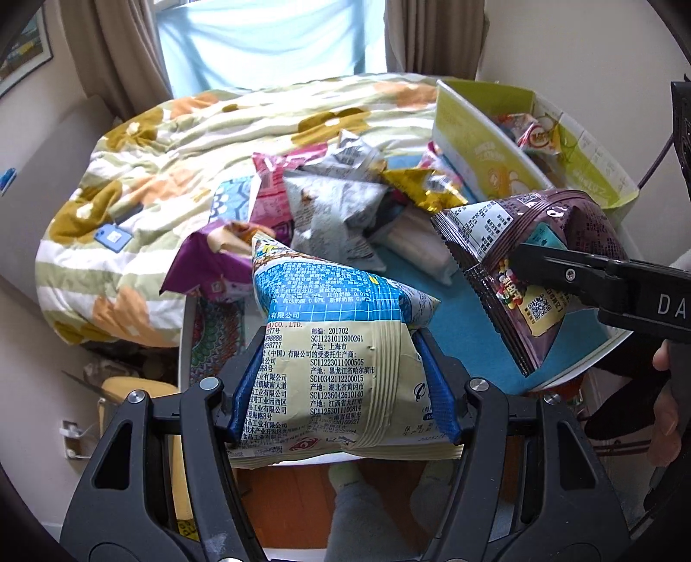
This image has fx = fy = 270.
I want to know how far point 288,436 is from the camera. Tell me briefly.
7.3 cm from the camera.
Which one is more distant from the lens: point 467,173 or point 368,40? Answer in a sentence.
The farther one is point 368,40.
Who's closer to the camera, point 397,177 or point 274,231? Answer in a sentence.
Point 397,177 is closer to the camera.
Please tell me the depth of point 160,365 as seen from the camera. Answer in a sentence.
The depth is 80.6 cm.
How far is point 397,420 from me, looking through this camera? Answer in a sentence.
It's roughly 8.1 cm from the lens.
